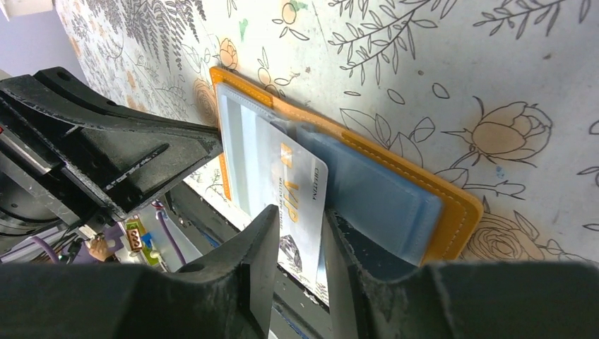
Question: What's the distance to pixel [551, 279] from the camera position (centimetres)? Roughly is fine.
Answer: 3

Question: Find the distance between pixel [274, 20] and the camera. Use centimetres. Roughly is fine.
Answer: 13

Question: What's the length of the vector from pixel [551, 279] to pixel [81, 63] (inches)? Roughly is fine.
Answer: 26

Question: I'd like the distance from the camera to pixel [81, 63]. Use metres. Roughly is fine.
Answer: 0.51

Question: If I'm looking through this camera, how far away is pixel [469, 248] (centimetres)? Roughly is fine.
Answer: 11

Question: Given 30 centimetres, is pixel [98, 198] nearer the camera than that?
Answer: yes

